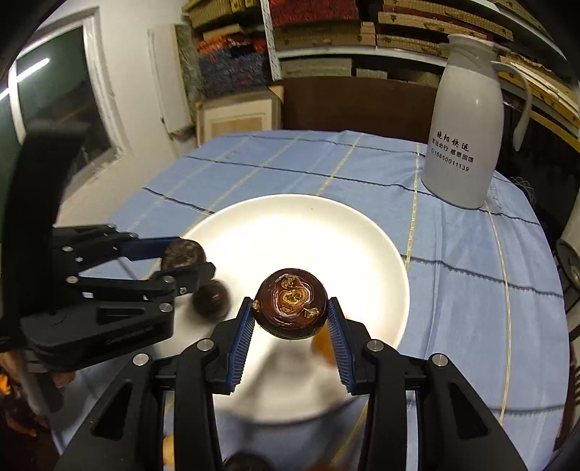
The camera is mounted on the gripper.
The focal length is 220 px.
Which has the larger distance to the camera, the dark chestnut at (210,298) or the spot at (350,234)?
spot at (350,234)
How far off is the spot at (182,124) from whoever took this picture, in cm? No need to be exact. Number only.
123
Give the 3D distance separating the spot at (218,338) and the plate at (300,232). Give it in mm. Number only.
206
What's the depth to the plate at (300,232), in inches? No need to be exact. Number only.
11
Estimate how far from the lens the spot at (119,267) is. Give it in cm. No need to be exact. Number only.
29
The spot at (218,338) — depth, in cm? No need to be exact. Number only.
8
